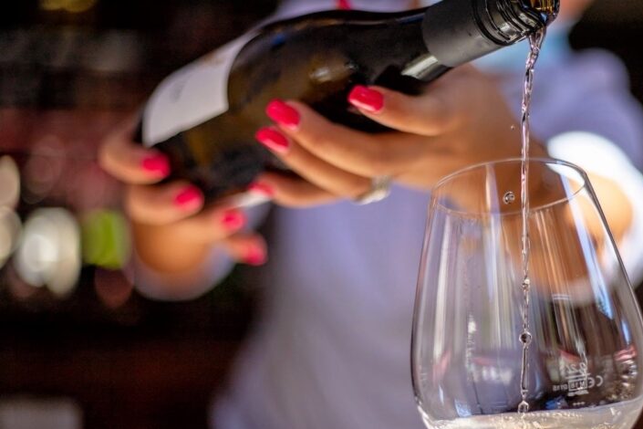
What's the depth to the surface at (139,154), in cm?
75.8 centimeters
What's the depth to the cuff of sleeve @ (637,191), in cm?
99.7 centimeters
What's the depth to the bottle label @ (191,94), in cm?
69.1 centimeters
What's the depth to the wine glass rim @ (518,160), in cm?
54.1 centimeters
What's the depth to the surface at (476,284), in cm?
53.4 centimeters
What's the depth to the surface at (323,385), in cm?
136.1 centimeters
